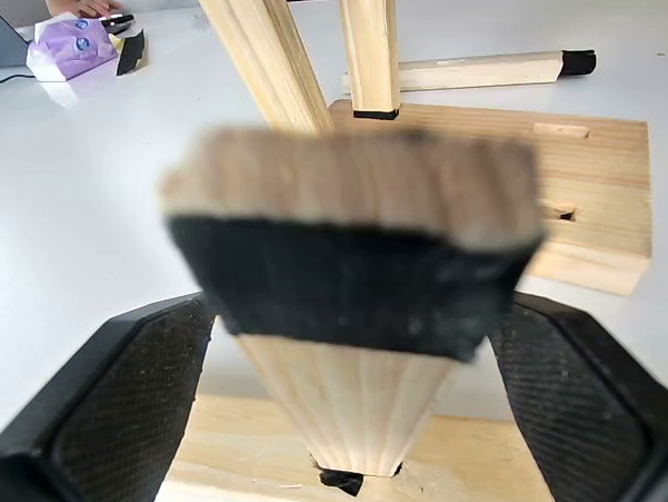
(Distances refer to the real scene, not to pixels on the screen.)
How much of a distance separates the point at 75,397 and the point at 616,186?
243 mm

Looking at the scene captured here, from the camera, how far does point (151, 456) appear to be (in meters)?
0.064

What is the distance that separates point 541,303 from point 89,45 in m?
0.800

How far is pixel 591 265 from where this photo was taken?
16.5 cm

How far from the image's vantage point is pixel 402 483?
10.4 centimetres

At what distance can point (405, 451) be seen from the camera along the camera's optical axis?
8.5cm

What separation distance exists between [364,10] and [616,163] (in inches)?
7.54

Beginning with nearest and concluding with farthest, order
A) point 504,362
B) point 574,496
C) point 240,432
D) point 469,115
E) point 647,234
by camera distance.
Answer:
point 574,496 → point 504,362 → point 240,432 → point 647,234 → point 469,115

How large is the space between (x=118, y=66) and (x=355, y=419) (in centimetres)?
72.6

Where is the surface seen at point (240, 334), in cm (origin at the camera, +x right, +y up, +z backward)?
(-1.7, -1.5, -5.9)

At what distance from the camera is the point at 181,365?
0.254ft

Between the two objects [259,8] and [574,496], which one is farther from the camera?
[259,8]

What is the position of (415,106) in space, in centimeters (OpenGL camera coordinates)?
(6.7, 11.9, -28.8)

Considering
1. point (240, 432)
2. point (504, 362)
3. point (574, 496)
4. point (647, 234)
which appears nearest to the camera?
point (574, 496)

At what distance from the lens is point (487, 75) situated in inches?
13.30

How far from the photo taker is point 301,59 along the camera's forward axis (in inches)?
7.01

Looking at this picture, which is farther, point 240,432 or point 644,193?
point 644,193

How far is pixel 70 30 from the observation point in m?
0.592

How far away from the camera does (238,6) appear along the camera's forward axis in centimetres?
15.8

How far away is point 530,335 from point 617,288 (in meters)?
0.138

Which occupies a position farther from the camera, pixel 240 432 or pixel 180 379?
pixel 240 432

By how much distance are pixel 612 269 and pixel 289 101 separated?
0.603 ft

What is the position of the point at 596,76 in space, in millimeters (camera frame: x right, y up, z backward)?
(252, 167, -332)
